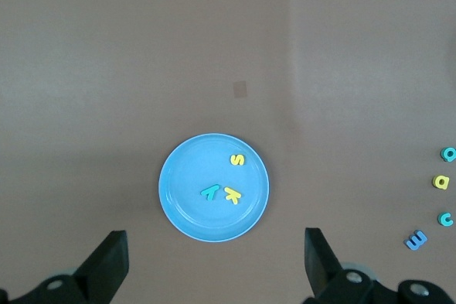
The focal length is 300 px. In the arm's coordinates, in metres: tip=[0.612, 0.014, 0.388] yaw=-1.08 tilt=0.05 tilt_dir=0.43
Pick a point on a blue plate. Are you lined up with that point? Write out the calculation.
Blue plate: pixel (202, 182)
Spot straight below the gripper: (230, 147)
Offset right in the picture ≈ -0.054 m
Offset up in the picture ≈ -0.065 m
Picture right, in the arm's axes = (cos(yaw), sin(yaw)) = (cos(-1.08), sin(-1.08)) = (0.471, -0.882)
Picture up, in the arm's axes = (-sin(yaw), cos(yaw)) = (0.882, 0.471)
Move = offset right * picture right + offset up * picture up = -0.054 * (0.471, -0.882) + (-0.065) * (0.882, 0.471) = (-0.083, 0.017) m
Goal = tip + move = (0.612, 0.014) + (-0.083, 0.017) = (0.529, 0.031) m
Length of the move = sqrt((-0.083)^2 + 0.017^2) = 0.085 m
Lined up (within 0.02 m)? 0.085 >= 0.02, so no
